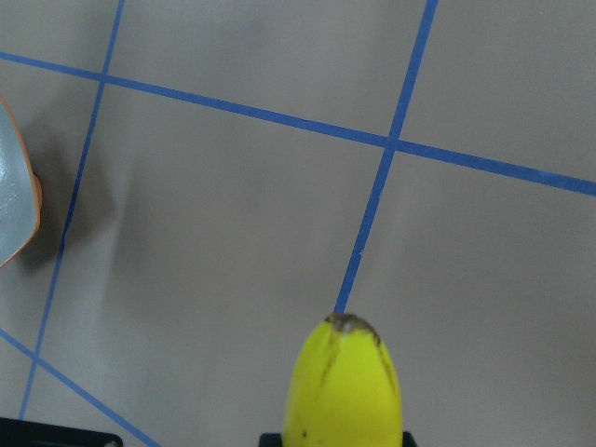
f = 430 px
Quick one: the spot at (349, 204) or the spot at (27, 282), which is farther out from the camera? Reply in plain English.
The spot at (27, 282) is further away.
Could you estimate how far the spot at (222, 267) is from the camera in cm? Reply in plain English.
Approximately 47.1 cm.
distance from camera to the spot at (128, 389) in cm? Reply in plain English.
52.7 cm, roughly.
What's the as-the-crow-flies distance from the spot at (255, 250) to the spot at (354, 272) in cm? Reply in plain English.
Best guess: 11.1 cm.
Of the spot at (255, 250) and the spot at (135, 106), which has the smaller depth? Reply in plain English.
The spot at (255, 250) is in front.
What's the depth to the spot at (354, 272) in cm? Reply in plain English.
Approximately 40.4 cm.
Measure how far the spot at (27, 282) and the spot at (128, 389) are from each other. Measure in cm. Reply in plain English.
Looks like 23.8 cm.
